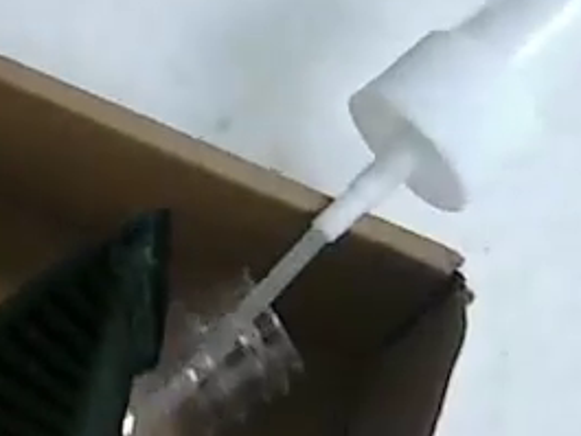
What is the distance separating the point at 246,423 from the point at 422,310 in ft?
0.135

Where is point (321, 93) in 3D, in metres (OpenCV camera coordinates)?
(0.007, -0.027, 0.216)

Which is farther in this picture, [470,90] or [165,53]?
[165,53]

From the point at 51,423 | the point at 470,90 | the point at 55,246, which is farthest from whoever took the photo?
the point at 55,246

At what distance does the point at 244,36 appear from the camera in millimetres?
219

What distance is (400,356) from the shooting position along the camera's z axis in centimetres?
17.7

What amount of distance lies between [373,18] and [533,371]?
8.5cm

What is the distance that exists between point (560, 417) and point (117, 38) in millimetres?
120

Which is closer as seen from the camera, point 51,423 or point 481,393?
point 51,423

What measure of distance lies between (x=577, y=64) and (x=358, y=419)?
98 millimetres

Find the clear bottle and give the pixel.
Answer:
(231, 369)

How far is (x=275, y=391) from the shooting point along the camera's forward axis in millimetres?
189

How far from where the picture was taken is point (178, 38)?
0.217 meters

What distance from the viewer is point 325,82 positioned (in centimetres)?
21.7

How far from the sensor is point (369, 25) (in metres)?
0.224

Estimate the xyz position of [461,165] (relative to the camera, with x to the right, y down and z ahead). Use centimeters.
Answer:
(2.5, -0.8, 14.7)

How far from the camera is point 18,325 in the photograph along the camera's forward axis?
108mm

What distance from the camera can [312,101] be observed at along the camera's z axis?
215 mm
